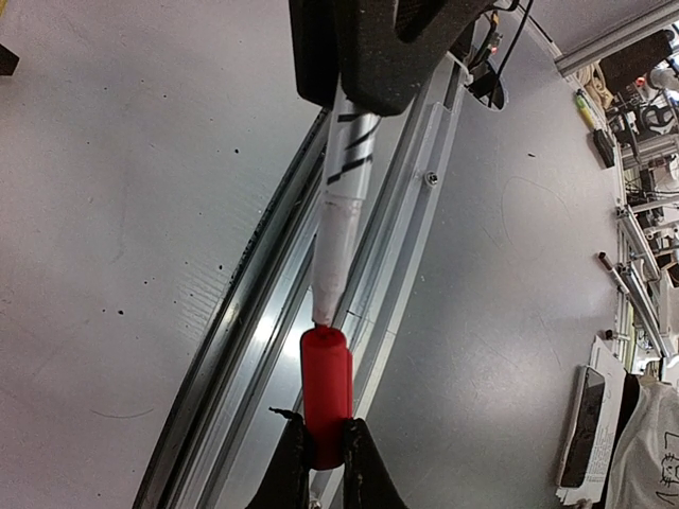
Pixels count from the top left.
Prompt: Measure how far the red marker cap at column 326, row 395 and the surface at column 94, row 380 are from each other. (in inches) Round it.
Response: 6 inches

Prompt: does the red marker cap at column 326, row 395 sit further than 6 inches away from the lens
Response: No

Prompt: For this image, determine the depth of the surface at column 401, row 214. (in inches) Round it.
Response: 10 inches

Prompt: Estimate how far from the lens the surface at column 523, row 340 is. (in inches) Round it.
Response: 12 inches

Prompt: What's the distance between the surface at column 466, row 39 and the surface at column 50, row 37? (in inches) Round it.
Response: 16 inches

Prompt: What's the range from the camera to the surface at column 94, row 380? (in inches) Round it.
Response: 6 inches

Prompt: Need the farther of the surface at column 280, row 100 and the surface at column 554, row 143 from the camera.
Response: The surface at column 554, row 143

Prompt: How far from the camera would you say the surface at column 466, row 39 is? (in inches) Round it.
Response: 14 inches

